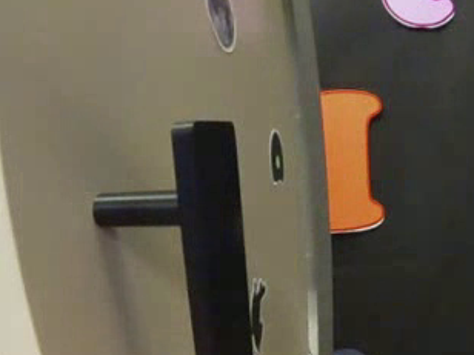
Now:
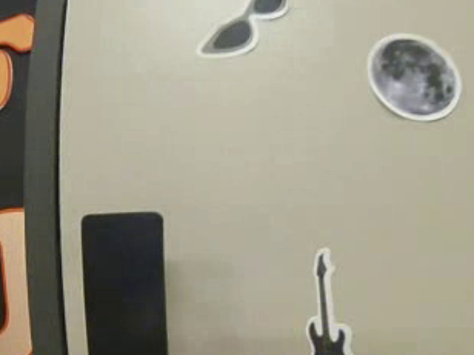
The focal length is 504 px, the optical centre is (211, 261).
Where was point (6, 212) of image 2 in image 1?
out of view
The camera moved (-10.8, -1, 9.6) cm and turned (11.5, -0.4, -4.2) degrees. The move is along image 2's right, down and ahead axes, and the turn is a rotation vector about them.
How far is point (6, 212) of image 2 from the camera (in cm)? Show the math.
In image 1: out of view, so can't triangulate
Depth by eye ≈ 80.7 cm
